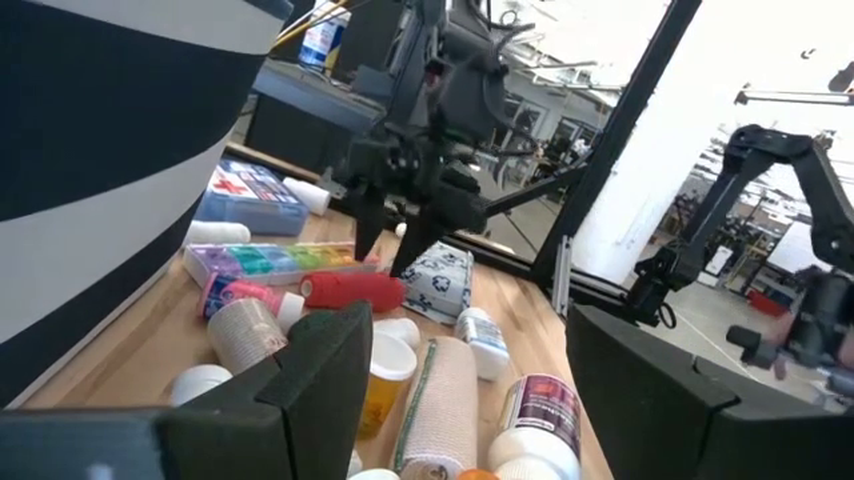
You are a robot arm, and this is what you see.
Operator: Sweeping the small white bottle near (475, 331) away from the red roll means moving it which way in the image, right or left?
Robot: right
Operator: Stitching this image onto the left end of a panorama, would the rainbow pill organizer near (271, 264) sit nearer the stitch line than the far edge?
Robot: no
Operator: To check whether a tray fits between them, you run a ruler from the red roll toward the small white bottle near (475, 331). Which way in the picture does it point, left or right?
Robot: right
